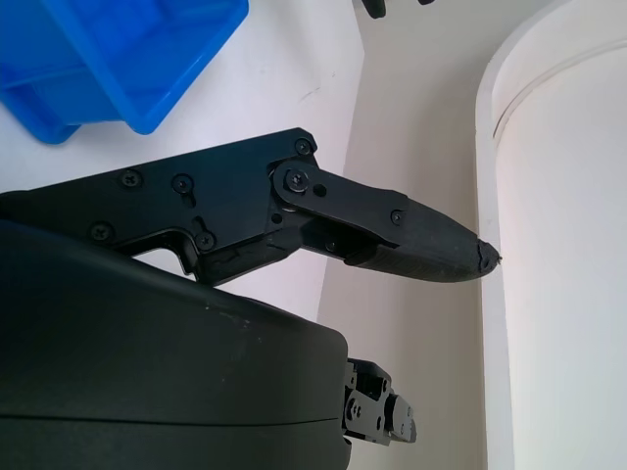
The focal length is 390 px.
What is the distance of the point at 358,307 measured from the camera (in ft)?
1.66

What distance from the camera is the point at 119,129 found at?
0.24 metres

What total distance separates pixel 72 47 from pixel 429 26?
29.18 inches

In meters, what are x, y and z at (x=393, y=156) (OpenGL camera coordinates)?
(0.114, 0.127, -0.614)

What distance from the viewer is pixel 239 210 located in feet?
0.27

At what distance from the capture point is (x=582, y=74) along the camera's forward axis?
58.8 centimetres

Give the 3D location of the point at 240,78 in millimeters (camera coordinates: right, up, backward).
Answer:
(-76, 146, -357)

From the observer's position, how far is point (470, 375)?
424 millimetres

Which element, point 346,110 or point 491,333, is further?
point 346,110

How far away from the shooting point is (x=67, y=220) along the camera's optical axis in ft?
0.22

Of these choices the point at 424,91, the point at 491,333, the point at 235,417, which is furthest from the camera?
the point at 424,91

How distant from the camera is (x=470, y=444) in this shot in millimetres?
394

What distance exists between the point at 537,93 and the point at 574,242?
10.32 inches

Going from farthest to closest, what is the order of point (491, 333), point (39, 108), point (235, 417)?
point (491, 333)
point (39, 108)
point (235, 417)

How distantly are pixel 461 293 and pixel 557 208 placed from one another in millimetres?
178

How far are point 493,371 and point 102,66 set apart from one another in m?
0.35

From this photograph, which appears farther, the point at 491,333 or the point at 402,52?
the point at 402,52

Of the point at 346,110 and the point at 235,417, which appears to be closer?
the point at 235,417

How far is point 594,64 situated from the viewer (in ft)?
1.94

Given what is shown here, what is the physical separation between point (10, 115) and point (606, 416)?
545 millimetres

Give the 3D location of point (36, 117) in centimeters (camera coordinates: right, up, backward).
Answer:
(-13.8, 5.8, -18.4)

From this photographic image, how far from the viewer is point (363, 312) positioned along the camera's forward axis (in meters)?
0.50
